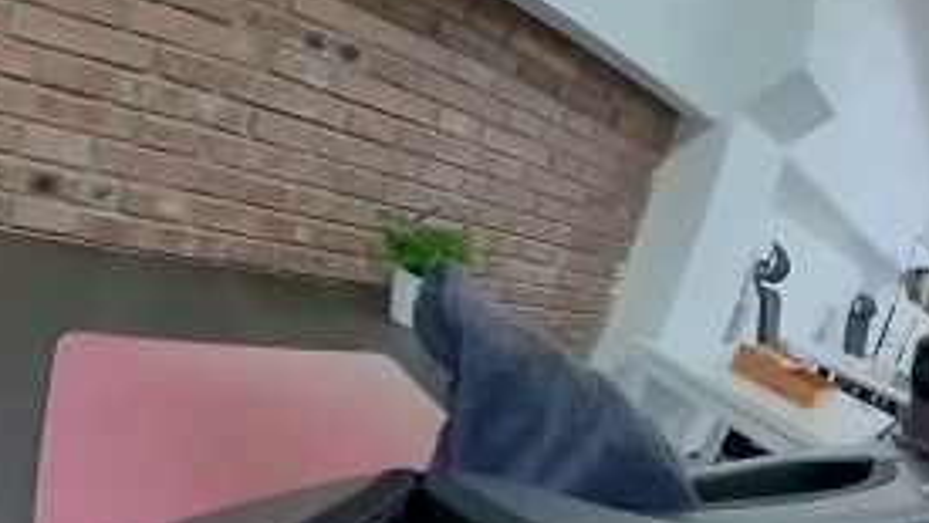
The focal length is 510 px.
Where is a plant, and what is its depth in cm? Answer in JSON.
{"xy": [413, 244], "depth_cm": 92.2}
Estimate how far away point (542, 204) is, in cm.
128.5
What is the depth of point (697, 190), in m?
1.399
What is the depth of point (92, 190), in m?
0.771
